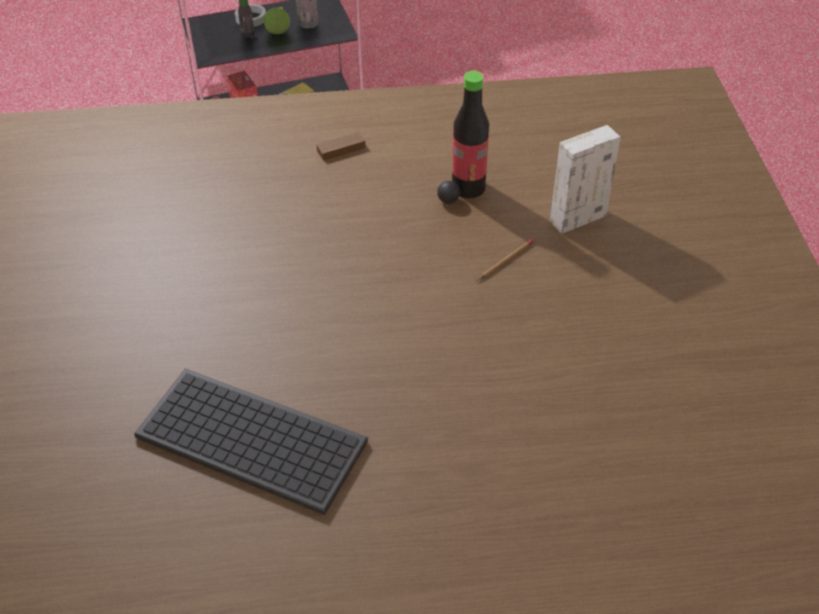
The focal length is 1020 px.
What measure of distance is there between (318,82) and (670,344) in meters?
2.240

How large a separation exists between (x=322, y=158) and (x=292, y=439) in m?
0.630

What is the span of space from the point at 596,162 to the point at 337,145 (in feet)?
1.600

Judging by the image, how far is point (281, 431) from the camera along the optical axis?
141.6 centimetres

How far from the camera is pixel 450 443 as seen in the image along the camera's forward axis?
55.99 inches

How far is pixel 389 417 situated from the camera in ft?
4.767

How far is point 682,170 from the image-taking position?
1.818 m

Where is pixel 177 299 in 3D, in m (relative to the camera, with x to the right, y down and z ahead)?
(-0.369, -0.012, 1.612)

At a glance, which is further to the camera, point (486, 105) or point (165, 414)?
point (486, 105)

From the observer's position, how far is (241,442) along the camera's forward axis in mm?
1406

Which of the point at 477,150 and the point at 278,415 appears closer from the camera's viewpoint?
the point at 278,415

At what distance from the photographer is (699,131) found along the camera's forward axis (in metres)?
1.894

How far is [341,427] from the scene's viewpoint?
142.5cm

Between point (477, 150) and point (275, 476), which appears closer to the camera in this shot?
point (275, 476)

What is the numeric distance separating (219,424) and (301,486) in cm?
16.2

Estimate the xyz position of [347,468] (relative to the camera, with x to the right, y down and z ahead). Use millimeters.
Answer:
(-84, 219, 1378)

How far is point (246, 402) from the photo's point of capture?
1451 millimetres
